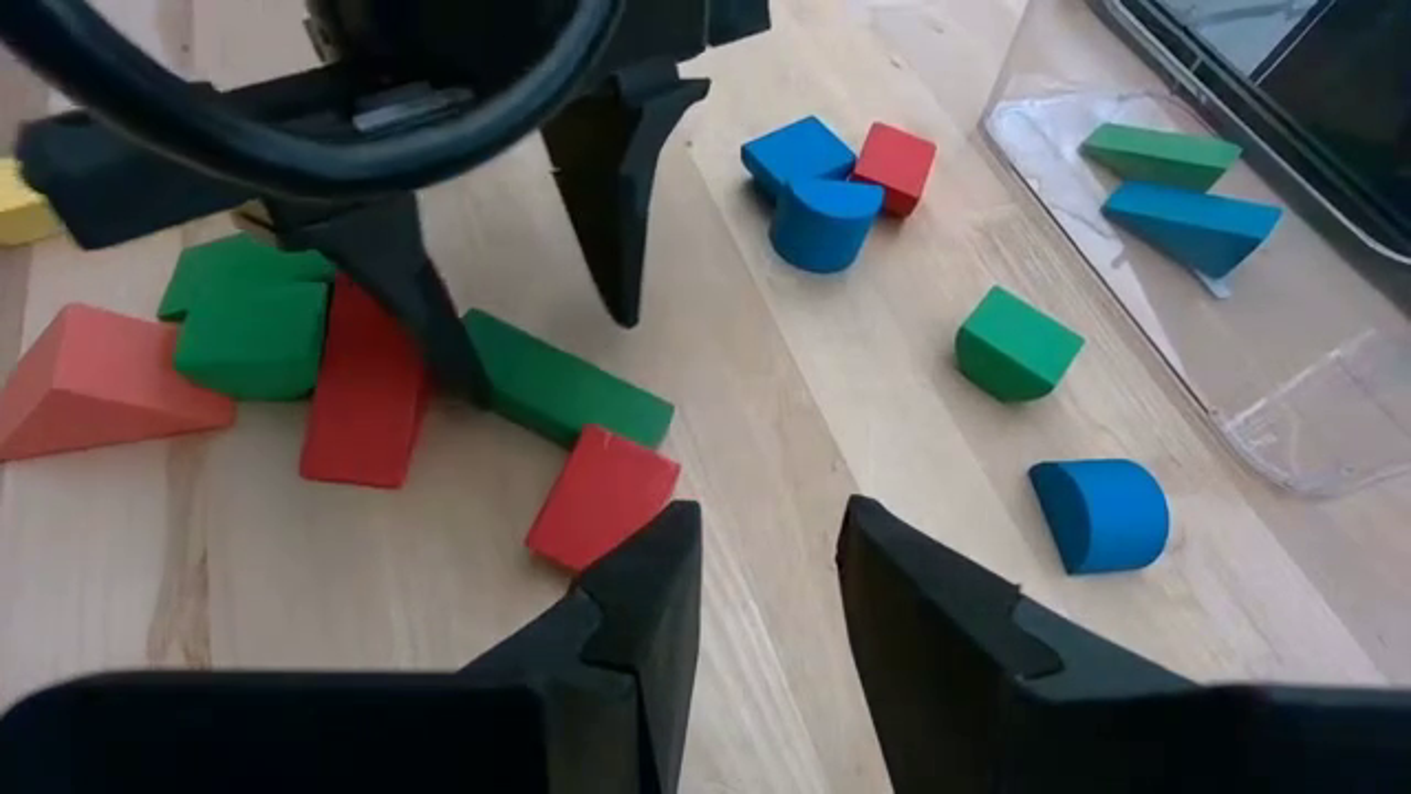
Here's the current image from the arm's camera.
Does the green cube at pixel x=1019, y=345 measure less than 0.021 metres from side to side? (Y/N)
N
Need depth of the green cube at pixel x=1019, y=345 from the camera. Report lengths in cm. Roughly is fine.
About 25 centimetres
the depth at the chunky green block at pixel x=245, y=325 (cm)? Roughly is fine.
About 21 centimetres
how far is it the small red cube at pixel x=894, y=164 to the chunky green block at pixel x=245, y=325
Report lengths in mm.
About 241 millimetres
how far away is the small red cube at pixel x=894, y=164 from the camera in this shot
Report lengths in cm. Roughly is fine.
About 30 centimetres
